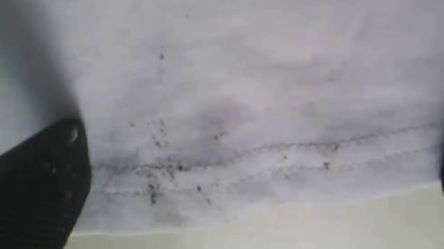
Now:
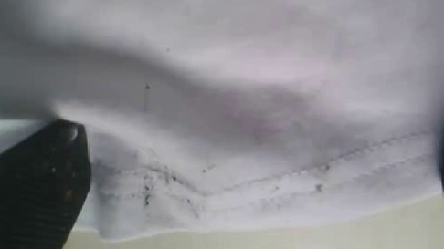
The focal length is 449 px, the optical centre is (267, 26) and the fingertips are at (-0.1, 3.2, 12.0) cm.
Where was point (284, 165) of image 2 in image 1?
[293, 137]
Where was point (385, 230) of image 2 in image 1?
[390, 213]
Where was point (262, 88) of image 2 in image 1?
[278, 65]
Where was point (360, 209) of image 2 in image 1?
[368, 192]
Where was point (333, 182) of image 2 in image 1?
[341, 163]
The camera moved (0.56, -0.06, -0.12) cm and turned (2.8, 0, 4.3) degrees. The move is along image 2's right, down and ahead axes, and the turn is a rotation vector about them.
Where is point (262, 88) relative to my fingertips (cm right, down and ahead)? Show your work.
In image 1: (278, 65)
Lens distortion: small
Without the rotation = (278, 65) rotated by (-2.8, 0, -4.3) degrees = (282, 86)
Disparity in x = 282 - 262 = 20 px
Pixels from centre = 282 - 267 = 15 px
Depth = (focal length * move right - pixels from centre * move ahead) / disparity = (449 * 0.56 - 15 * (-0.12)) / 20 = (251.44 - (-1.8)) / 20 = 253.24 / 20 = 12.7 cm
Right of the camera = (x - centre x) * depth / focal length = (262 - 267) * 12.7 / 449 = -0.1 cm
Down from the camera = (y - centre y) * depth / focal length = (88 - 26) * 12.7 / 449 = 1.8 cm
Offset = (right, down, depth) - fingertips = (-0.1, 1.8, 12.7) - (-0.1, 3.2, 12.0) = (0.0, -1.4, 0.7) cm
If I closed now, would that point be between the fingertips? maybe
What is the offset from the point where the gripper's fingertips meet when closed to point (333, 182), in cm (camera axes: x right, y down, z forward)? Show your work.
In image 1: (341, 163)
Lens distortion: small
Without the rotation = (341, 163) rotated by (-2.8, 0, -4.3) degrees = (353, 181)
Disparity in x = 353 - 333 = 20 px
Pixels from centre = 353 - 267 = 86 px
Depth = (focal length * move right - pixels from centre * move ahead) / disparity = (449 * 0.56 - 86 * (-0.12)) / 20 = (251.44 - (-10.32)) / 20 = 261.76 / 20 = 13.1 cm
Right of the camera = (x - centre x) * depth / focal length = (333 - 267) * 13.1 / 449 = 1.9 cm
Down from the camera = (y - centre y) * depth / focal length = (182 - 26) * 13.1 / 449 = 4.6 cm
Offset = (right, down, depth) - fingertips = (1.9, 4.6, 13.1) - (-0.1, 3.2, 12.0) = (2.0, 1.4, 1.1) cm
If I closed now, would that point be between the fingertips? maybe
